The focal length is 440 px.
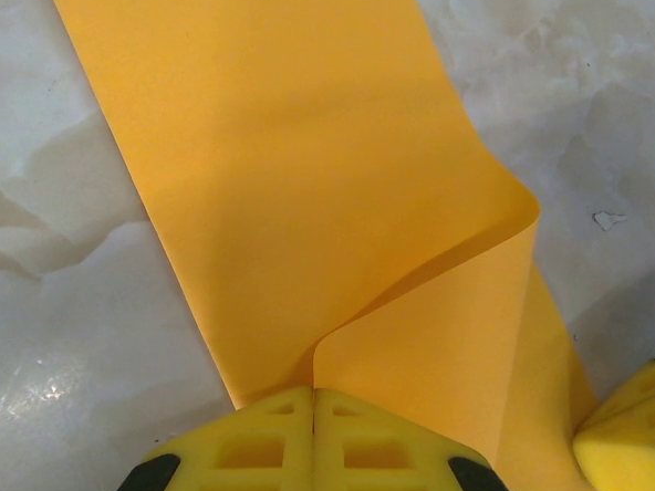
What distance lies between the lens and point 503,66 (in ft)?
0.48

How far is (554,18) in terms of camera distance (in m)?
0.16

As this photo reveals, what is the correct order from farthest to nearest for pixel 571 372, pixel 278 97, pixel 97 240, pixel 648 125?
pixel 648 125
pixel 571 372
pixel 278 97
pixel 97 240

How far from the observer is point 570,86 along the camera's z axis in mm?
158

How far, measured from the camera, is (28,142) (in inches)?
3.46

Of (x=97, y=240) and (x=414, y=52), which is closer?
(x=97, y=240)

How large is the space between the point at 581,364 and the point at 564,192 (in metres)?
0.06

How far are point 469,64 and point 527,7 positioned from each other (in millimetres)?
41

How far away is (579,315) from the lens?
138 millimetres

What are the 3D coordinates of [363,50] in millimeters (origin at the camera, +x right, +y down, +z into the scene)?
(10, -55, 124)

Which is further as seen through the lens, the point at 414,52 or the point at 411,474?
the point at 414,52

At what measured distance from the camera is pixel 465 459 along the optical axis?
6.4cm

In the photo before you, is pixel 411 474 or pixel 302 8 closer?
pixel 411 474

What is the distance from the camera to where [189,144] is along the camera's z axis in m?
0.10

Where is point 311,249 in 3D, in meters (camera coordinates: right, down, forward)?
(-0.004, 0.001, 0.107)

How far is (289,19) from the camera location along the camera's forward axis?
11.6 cm

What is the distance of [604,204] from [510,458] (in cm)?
9.2

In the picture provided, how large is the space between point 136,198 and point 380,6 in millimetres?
91

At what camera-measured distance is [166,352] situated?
0.09 meters

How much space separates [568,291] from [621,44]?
10.7 cm

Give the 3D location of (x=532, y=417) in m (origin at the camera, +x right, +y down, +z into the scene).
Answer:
(0.058, 0.048, 0.123)

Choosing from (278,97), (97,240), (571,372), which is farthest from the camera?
(571,372)

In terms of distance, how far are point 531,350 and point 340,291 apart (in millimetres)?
62
